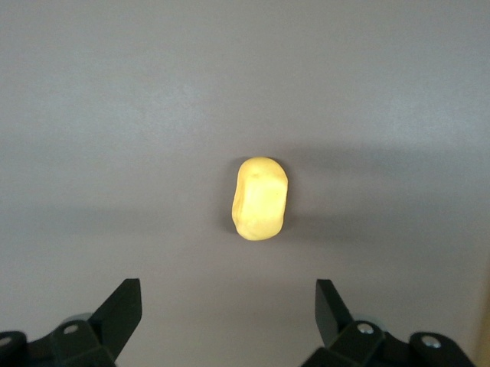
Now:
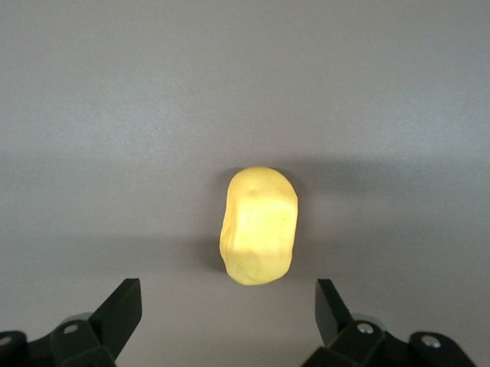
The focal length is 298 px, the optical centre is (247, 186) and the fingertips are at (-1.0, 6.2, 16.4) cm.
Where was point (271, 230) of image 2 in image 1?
[268, 201]
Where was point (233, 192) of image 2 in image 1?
[242, 175]
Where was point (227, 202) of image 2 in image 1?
[237, 182]
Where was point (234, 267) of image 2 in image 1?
[242, 227]
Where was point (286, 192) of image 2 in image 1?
[279, 175]
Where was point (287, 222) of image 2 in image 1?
[279, 196]
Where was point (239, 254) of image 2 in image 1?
[245, 218]
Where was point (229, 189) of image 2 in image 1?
[239, 172]
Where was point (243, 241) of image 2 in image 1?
[249, 209]
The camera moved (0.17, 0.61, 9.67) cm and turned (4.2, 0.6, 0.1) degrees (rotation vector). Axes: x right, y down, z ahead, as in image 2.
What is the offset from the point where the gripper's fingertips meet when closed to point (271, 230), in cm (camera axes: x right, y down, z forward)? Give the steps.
Same point in image 1: (268, 201)
Lens distortion: small
Without the rotation = (268, 201) rotated by (-4.2, -0.6, -0.1) degrees = (265, 223)
Shift in y = 223 - 230 = -7 px, too small to triangulate
Depth ~ 20.8 cm
Right of the camera = (x - centre x) * depth / focal length = (271 - 247) * 20.8 / 298 = 1.7 cm
Down from the camera = (y - centre y) * depth / focal length = (230 - 186) * 20.8 / 298 = 3.1 cm
Offset = (right, down, depth) - fingertips = (1.7, 3.1, 20.8) - (-1.0, 6.2, 16.4) = (2.7, -3.1, 4.4) cm
Between the fingers? no
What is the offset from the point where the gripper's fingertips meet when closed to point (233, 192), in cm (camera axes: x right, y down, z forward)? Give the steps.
Same point in image 1: (242, 175)
Lens distortion: small
Without the rotation = (242, 175) rotated by (-4.2, -0.6, -0.1) degrees = (239, 197)
Shift in x = 239 - 233 = 6 px, too small to triangulate
Depth ~ 21.8 cm
Right of the camera = (x - centre x) * depth / focal length = (233 - 247) * 21.8 / 298 = -1.0 cm
Down from the camera = (y - centre y) * depth / focal length = (192 - 186) * 21.8 / 298 = 0.4 cm
Offset = (right, down, depth) - fingertips = (-1.0, 0.4, 21.8) - (-1.0, 6.2, 16.4) = (0.0, -5.8, 5.4) cm
Between the fingers? no
